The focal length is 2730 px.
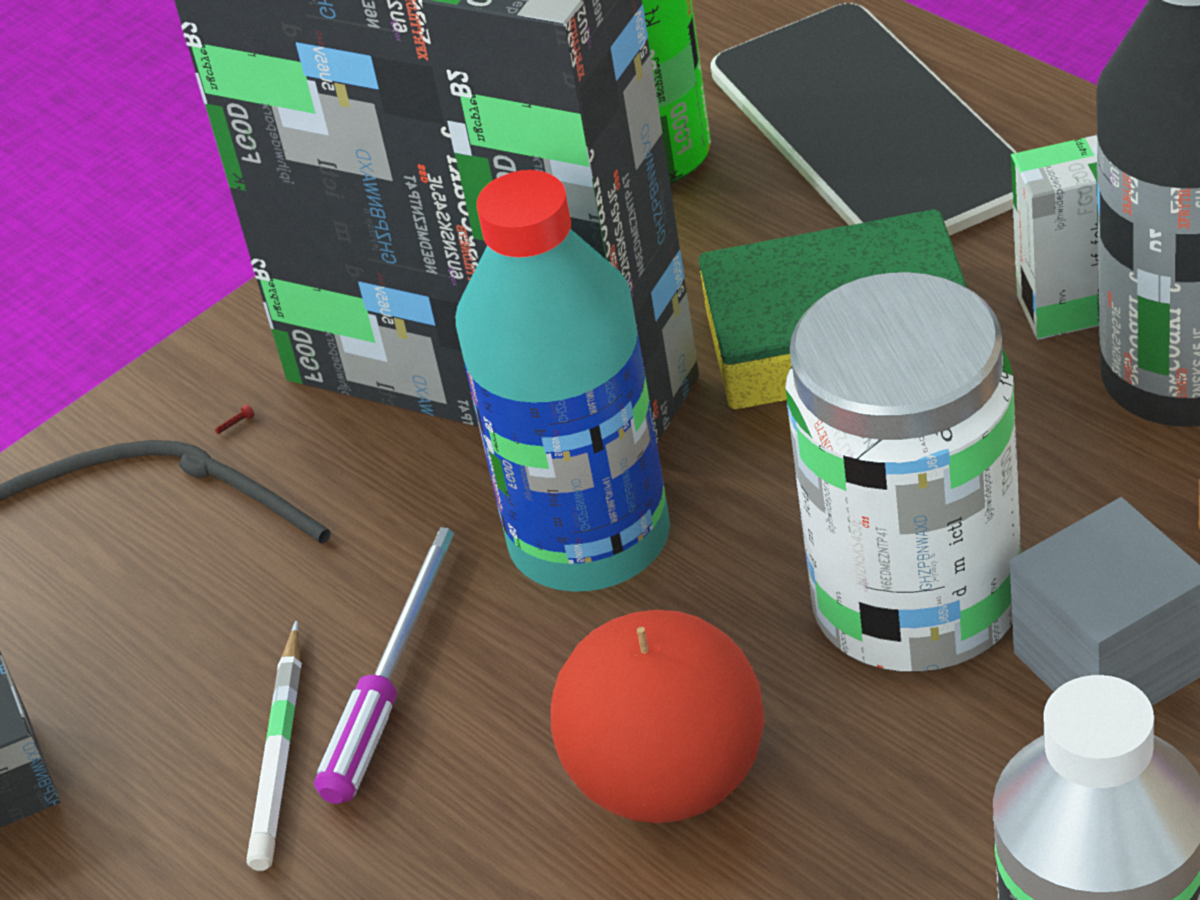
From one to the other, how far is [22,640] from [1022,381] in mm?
391

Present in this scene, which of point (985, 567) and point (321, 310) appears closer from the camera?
point (985, 567)

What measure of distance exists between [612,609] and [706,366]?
0.131 metres

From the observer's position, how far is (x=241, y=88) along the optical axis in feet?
3.268

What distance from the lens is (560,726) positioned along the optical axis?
89.6 centimetres

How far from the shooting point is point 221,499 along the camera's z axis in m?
1.064

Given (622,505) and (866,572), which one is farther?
(622,505)

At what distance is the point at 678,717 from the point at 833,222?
32.1 centimetres

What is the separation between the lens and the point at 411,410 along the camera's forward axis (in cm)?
108.5

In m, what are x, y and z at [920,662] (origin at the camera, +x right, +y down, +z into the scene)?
(0.110, 0.073, 0.941)

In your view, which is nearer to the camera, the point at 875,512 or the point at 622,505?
the point at 875,512

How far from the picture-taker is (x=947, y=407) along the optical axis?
2.841 feet

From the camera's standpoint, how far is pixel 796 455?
0.911 meters

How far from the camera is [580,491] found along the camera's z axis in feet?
3.170

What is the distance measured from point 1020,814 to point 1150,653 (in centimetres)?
14.9

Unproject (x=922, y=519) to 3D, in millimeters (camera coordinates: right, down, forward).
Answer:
(105, 23, 893)

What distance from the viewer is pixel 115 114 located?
94.22 inches
